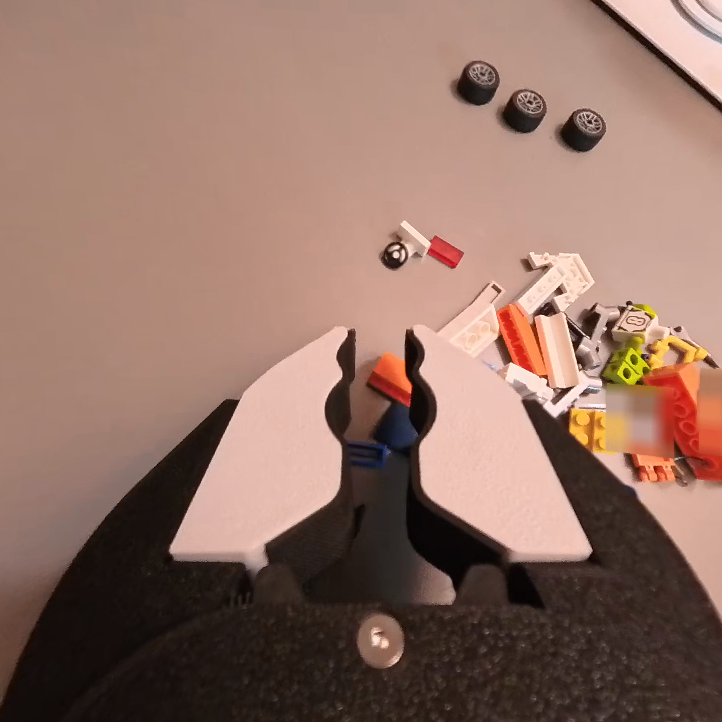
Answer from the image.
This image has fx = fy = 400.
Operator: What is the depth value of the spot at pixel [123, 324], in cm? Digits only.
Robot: 15.7
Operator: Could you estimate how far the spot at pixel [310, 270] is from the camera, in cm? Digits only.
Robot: 17.3
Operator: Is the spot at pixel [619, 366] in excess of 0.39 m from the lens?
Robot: nope
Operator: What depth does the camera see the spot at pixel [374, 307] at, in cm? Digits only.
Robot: 17.1
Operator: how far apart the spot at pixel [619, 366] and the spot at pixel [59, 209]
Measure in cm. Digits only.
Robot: 24.1
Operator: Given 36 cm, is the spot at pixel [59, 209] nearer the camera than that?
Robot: yep
